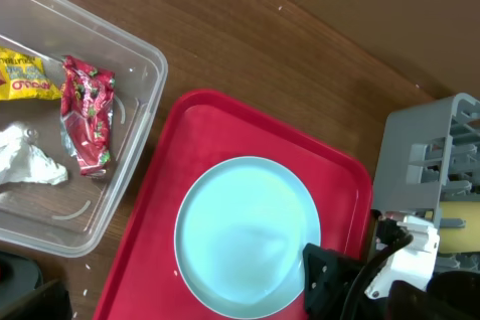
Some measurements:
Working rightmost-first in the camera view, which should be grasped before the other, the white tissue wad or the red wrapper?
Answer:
The red wrapper.
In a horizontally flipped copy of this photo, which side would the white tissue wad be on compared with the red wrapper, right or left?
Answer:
Right.
